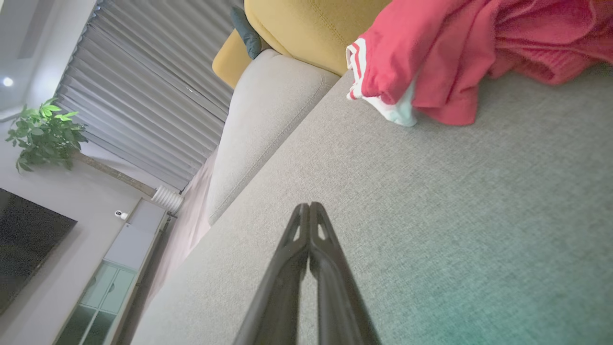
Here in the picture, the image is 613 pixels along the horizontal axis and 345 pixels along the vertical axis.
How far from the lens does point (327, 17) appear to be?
0.439 metres

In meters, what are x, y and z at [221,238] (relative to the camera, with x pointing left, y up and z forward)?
(0.133, -0.073, 0.366)

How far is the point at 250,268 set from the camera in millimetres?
248

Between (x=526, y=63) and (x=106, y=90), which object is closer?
(x=526, y=63)

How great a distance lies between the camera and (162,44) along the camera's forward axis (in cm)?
295.3

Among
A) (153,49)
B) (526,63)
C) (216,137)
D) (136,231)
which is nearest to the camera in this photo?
(526,63)

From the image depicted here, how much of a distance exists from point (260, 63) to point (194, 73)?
85.93 inches

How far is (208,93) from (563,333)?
153.07 inches

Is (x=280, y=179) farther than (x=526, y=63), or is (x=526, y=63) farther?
(x=280, y=179)

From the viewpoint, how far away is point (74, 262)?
2.178 metres

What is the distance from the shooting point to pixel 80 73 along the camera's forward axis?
9.568 feet

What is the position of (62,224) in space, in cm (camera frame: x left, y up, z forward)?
(242.0, -32.5, 224.3)

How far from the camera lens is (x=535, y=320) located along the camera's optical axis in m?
0.091

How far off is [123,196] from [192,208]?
129.5 centimetres

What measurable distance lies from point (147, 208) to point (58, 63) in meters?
2.165

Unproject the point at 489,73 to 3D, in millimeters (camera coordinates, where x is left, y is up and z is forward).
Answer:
(-114, 74, 144)

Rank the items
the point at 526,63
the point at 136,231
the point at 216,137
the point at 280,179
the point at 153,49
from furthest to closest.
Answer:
the point at 216,137 > the point at 153,49 > the point at 136,231 > the point at 280,179 > the point at 526,63

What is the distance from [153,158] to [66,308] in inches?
93.10

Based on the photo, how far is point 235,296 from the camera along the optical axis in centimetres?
24.2

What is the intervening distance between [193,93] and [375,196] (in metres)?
3.815

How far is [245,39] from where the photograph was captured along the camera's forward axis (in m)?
2.108

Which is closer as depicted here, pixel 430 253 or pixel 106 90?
pixel 430 253

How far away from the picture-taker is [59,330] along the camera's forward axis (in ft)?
5.734
